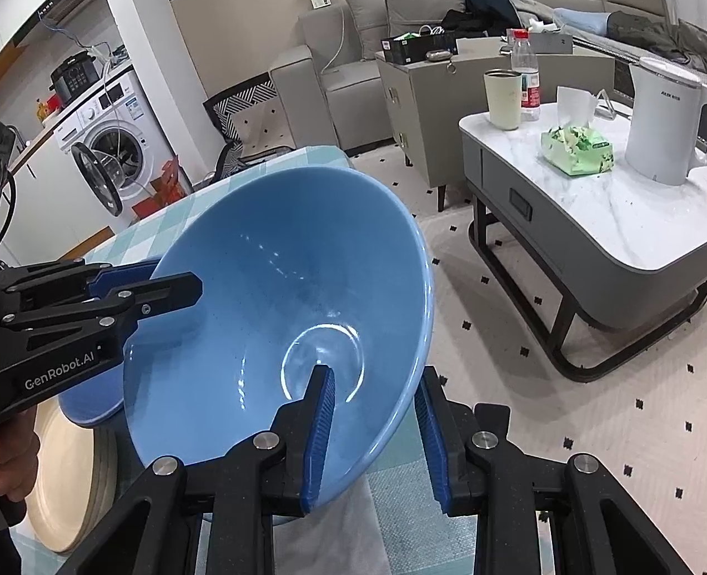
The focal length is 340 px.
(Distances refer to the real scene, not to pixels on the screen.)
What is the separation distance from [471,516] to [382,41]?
3.380 ft

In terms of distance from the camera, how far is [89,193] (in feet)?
5.179

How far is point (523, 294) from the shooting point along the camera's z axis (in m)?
0.777

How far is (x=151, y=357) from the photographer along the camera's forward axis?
0.526 feet

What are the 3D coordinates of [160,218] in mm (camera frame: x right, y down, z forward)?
(-379, -134, 580)

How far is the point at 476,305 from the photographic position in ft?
2.622

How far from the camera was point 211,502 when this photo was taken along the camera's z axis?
0.206 ft

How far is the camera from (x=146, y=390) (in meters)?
0.148

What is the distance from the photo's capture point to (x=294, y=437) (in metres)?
0.081

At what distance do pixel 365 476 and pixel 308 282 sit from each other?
0.132m

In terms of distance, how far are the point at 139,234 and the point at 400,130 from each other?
0.905 m

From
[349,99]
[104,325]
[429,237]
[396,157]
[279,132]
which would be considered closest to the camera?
[104,325]

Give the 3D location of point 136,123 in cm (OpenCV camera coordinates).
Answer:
(-111.4, -82.9, 132.3)

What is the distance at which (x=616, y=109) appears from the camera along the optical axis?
657 mm

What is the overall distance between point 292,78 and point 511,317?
118.8cm

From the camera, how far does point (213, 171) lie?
5.645 feet

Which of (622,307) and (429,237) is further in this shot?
(429,237)

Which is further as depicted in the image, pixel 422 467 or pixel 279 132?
pixel 279 132

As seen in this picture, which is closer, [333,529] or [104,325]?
[104,325]

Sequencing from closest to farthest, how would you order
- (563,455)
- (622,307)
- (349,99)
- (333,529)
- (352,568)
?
(352,568)
(333,529)
(622,307)
(563,455)
(349,99)

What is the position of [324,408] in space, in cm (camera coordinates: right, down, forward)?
(-0.9, 3.6, 9.8)

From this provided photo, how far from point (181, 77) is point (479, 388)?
1996 millimetres

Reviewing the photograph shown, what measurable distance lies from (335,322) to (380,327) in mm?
38
